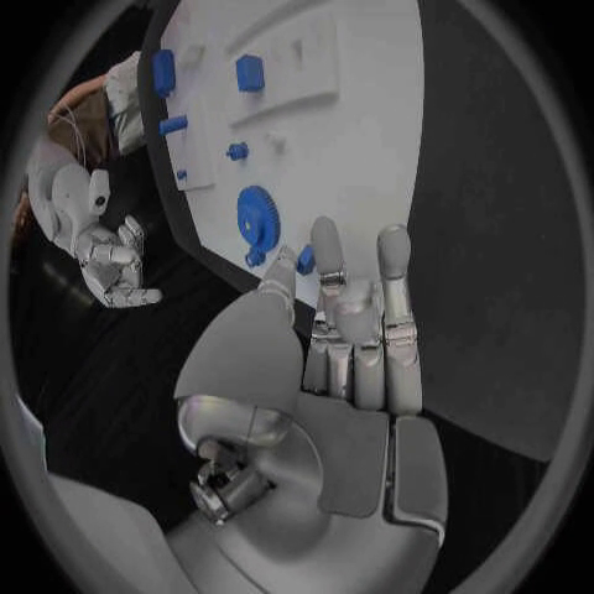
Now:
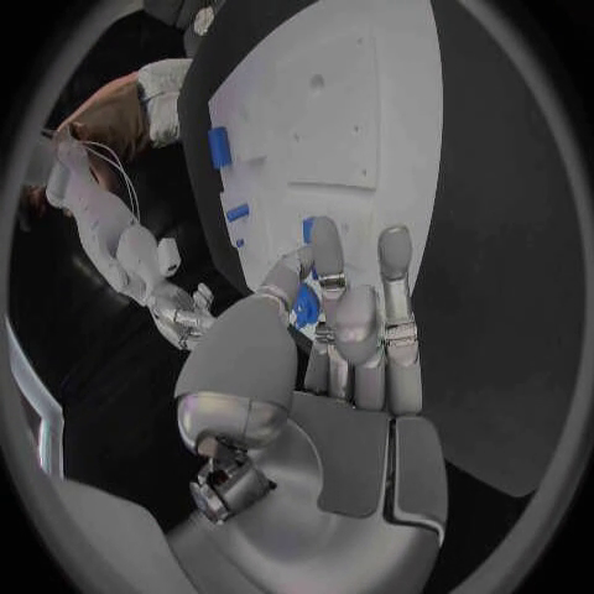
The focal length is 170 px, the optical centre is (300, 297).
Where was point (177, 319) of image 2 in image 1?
[95, 259]
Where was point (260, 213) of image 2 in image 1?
[199, 121]
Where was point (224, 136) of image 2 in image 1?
[170, 59]
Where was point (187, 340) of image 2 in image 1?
[113, 295]
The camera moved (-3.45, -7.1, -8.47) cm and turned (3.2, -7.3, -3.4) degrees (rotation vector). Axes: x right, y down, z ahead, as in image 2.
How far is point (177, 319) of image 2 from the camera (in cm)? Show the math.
Same point in image 1: (95, 259)
Lens distortion: too large to triangulate
Depth: about 22.2 cm
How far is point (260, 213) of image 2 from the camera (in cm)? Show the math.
Same point in image 1: (199, 121)
Lens distortion: too large to triangulate
Depth: about 25.9 cm
